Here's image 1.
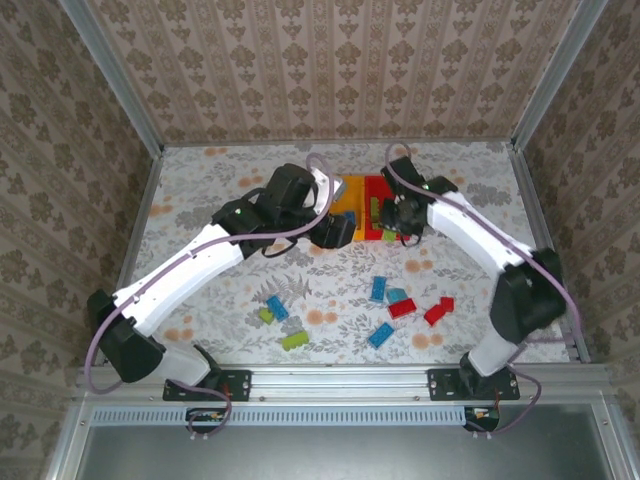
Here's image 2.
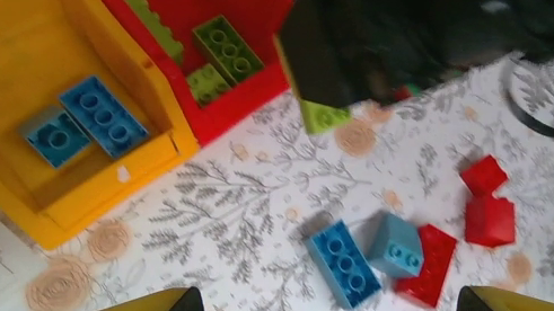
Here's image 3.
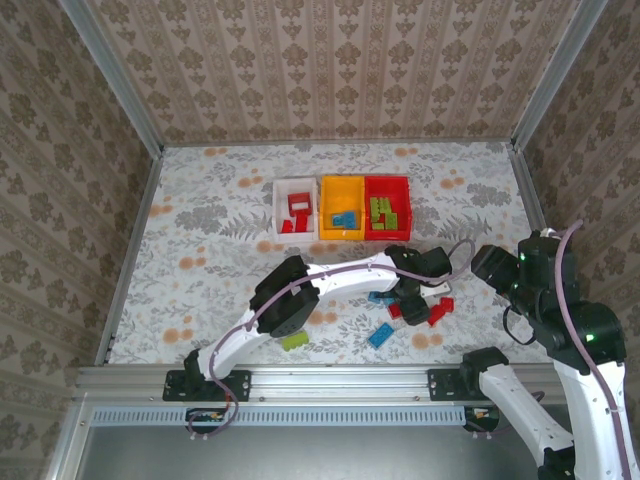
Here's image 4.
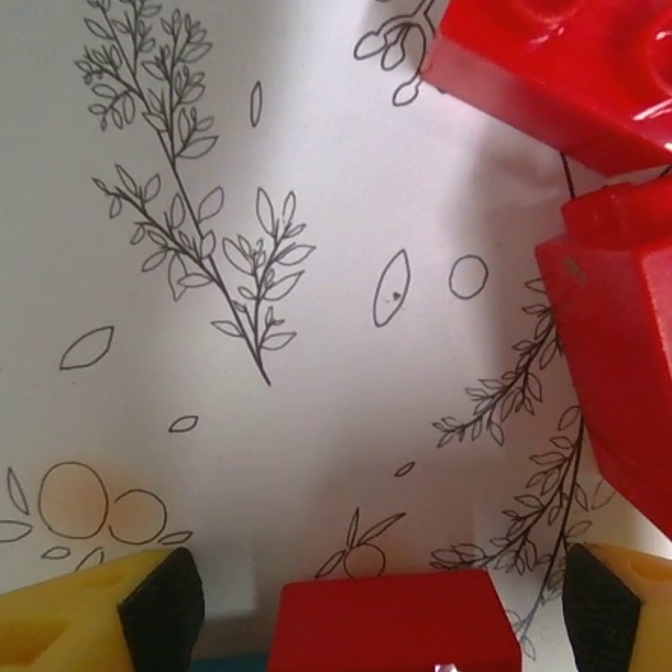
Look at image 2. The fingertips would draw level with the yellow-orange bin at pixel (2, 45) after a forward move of 26.7 cm.
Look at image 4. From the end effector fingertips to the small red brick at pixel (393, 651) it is 1.7 cm.
